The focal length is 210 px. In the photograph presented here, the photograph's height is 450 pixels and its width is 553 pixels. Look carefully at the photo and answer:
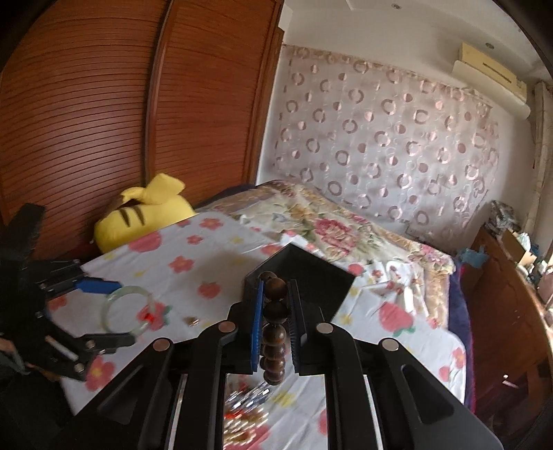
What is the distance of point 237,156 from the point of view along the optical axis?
4.087 feet

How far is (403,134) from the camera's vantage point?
1.498 metres

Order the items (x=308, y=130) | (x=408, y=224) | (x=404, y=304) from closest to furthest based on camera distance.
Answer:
(x=404, y=304) < (x=408, y=224) < (x=308, y=130)

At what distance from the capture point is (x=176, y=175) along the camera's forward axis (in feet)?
2.995

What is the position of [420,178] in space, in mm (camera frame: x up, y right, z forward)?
(504, 1319, 1566)

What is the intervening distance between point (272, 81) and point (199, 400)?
94.51 inches

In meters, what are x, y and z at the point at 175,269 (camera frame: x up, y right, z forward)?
(-0.062, -0.175, 0.341)

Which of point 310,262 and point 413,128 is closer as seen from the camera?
point 310,262

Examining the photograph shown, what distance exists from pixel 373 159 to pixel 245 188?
124.3cm

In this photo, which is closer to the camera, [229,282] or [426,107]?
[229,282]

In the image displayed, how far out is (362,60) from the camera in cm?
137.4

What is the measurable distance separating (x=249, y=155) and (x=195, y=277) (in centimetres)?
116.6

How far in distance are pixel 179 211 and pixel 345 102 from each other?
1.793 meters

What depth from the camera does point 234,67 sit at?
854 millimetres

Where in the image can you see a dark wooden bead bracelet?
(275,325)

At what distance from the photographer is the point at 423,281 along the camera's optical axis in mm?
851

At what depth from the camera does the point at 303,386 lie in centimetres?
20.9

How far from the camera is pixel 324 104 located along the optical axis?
1.762m
